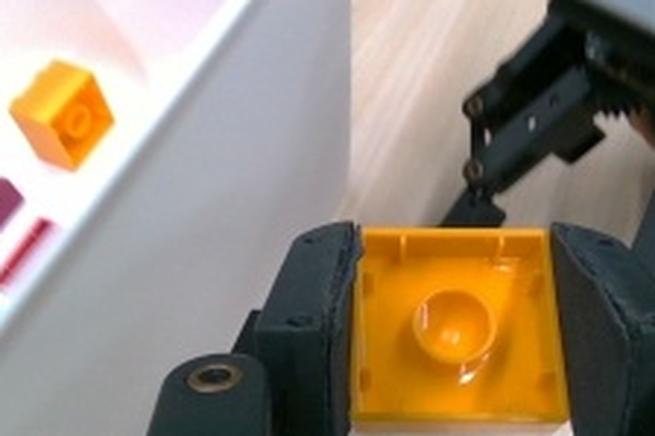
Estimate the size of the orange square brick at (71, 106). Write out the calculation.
Actual span: about 3.8 cm
Edge pixels: (34, 148), (94, 80)
Apparent span = sqrt((94 - 34)^2 + (148 - 80)^2) = 91 px
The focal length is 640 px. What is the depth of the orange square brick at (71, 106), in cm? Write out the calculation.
Depth = focal length * actual span / apparent span = 640 * 3.8 / 91 = 26.7 cm
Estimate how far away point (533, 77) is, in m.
0.21
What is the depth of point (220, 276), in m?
0.16
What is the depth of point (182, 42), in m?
0.27
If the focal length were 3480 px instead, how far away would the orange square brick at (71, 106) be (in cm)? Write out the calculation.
Depth = focal length * actual span / apparent span = 3480 * 3.8 / 91 = 145.3 cm
